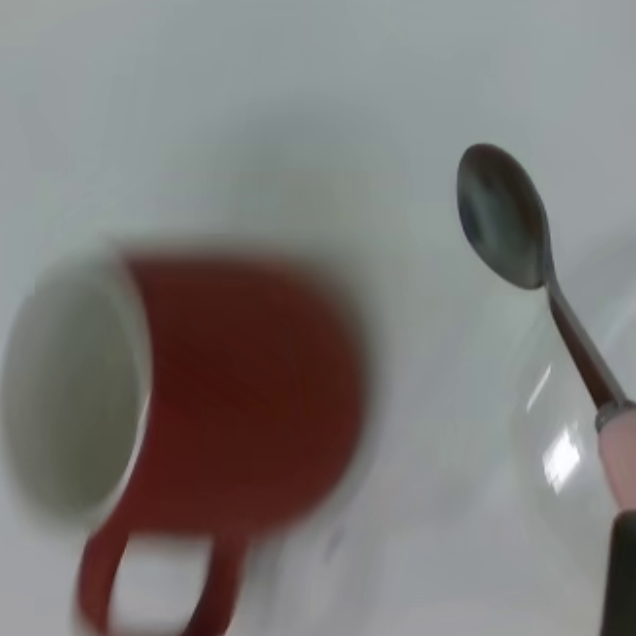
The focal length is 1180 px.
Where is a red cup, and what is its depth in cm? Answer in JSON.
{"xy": [199, 411], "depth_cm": 32.3}
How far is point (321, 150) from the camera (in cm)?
39.6
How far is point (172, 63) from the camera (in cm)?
45.7
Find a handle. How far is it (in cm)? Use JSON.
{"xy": [104, 547], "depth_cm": 32.9}
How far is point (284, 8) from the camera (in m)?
0.413
